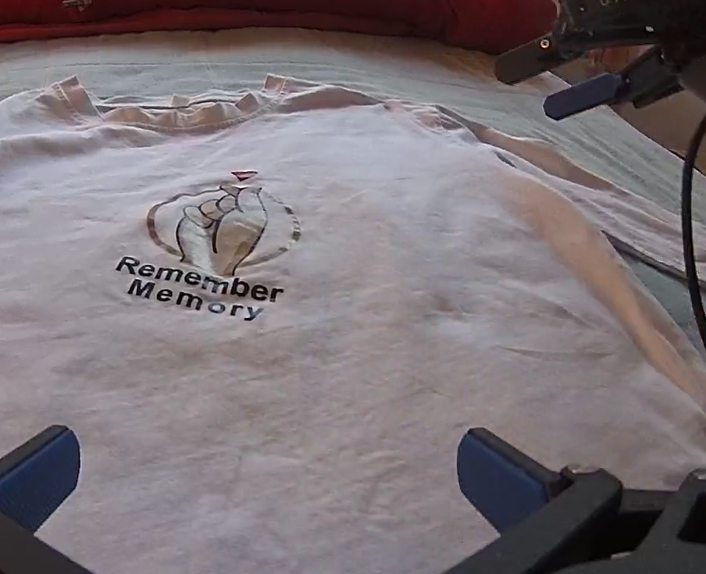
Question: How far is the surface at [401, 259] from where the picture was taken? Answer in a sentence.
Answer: From the lens, the surface at [401, 259] is about 291 mm away.

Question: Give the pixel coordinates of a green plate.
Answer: I can't see the green plate here.

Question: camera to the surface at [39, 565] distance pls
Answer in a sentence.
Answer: The distance from the camera to the surface at [39, 565] is 61 mm.

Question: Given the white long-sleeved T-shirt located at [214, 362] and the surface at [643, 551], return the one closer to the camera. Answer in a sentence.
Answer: Comparing how far the white long-sleeved T-shirt located at [214, 362] and the surface at [643, 551] are from the camera, the nearer is the surface at [643, 551].

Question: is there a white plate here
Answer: no

